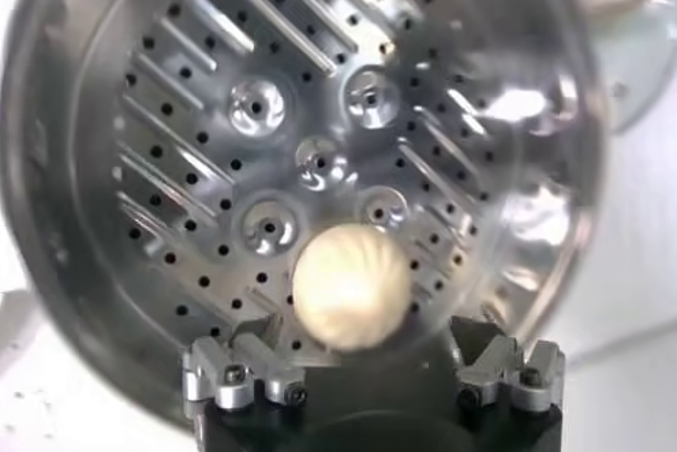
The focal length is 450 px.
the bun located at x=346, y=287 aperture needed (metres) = 0.073
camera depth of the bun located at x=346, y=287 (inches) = 10.4
